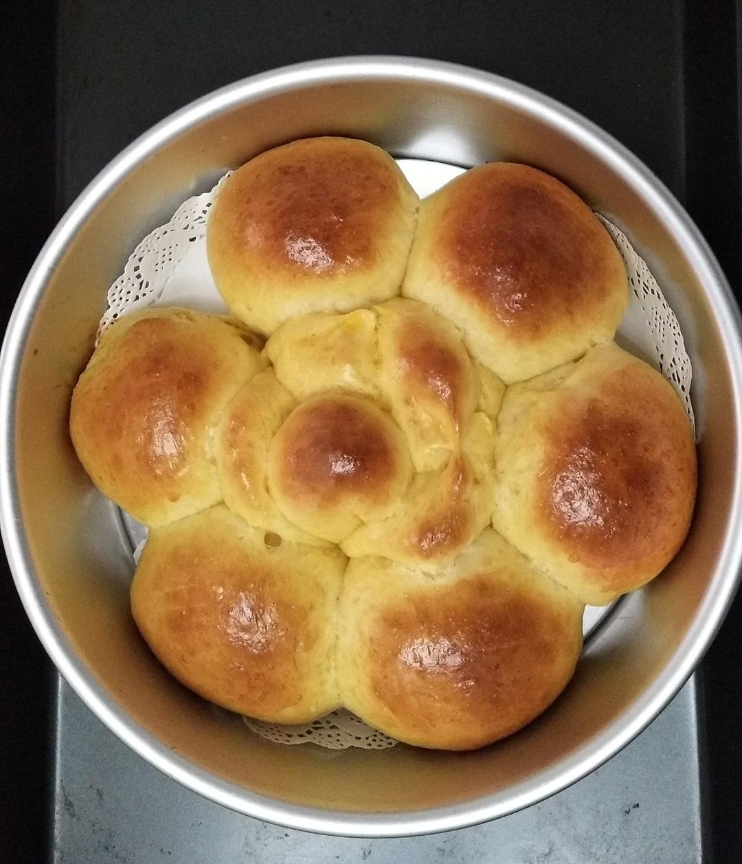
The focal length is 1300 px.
The span of the shiny glazed bread crust located at (386, 449) from edge to edge is 7.6 inches.
Judging by eye, the shiny glazed bread crust located at (386, 449) is 15.7 inches from the camera.
The real width of the white lace paper doily is roughly 8.3 inches.
The golden brown bread roll located at (596, 473) is roughly 3.2 inches across.
